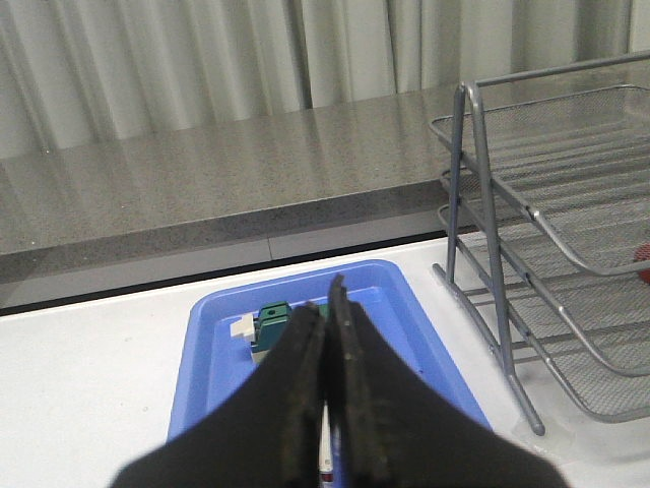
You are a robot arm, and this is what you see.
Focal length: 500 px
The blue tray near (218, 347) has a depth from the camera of 0.580 m.
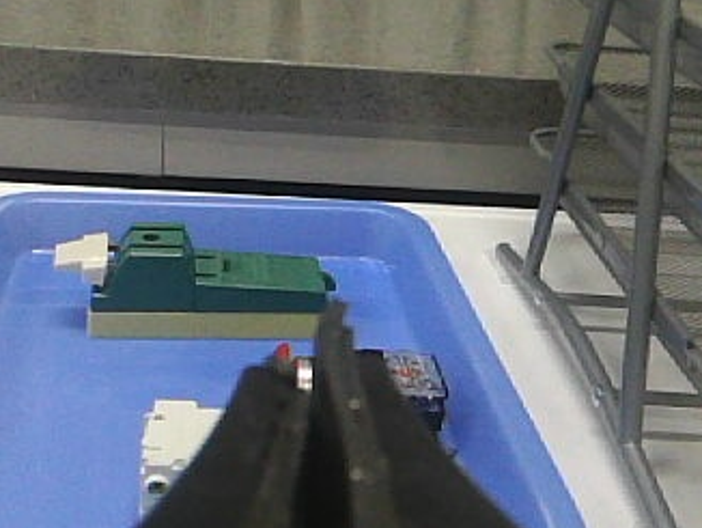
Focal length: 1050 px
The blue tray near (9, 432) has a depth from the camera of 0.453 m.
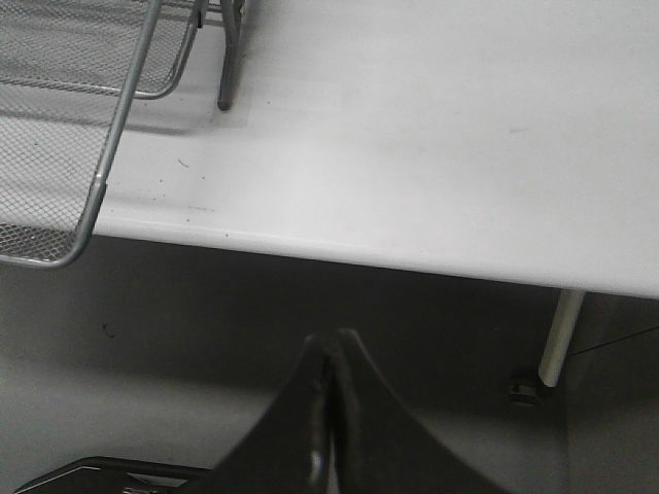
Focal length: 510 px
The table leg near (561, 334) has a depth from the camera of 0.831 m.
